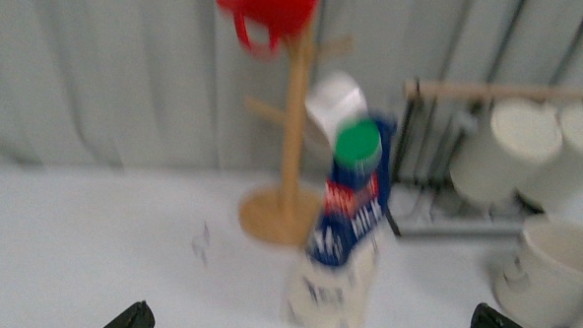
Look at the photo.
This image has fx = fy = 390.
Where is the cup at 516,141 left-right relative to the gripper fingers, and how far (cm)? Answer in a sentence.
It comes to 24.7 cm right.

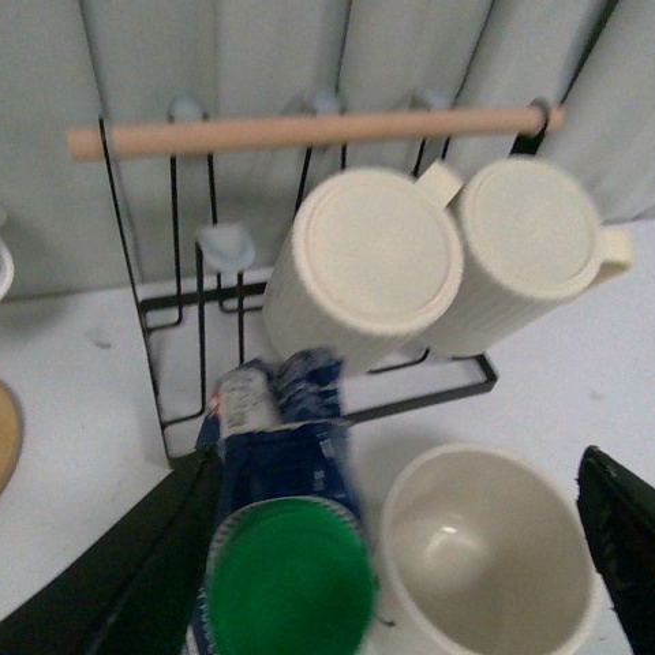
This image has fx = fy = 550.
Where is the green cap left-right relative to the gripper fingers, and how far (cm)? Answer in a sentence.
It comes to 1.7 cm left.

